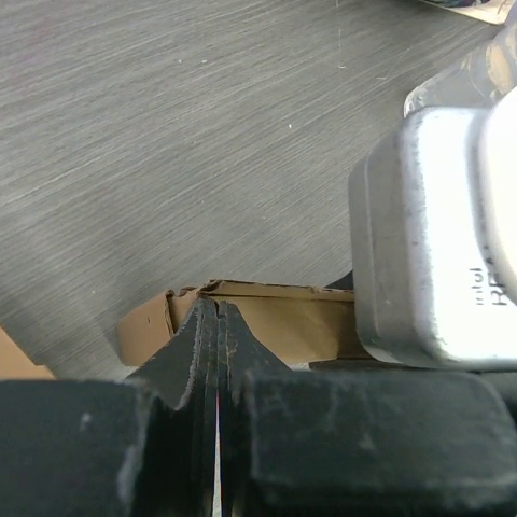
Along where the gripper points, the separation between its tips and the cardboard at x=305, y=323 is 15 mm.
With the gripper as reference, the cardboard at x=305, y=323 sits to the right.
